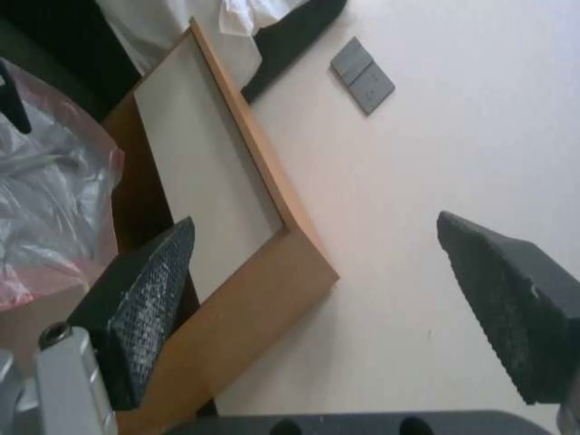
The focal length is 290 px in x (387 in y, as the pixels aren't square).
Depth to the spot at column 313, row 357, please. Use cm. Looks like 66.7 centimeters.
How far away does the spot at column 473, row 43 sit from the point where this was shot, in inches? I'd estimate 28.0 inches.
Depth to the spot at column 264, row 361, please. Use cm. The spot at column 264, row 361 sits about 70.1 centimeters away.
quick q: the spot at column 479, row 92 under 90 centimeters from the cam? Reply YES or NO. YES.
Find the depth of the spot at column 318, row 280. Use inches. The spot at column 318, row 280 sits about 23.2 inches away.
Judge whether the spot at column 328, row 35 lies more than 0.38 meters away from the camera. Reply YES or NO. YES.
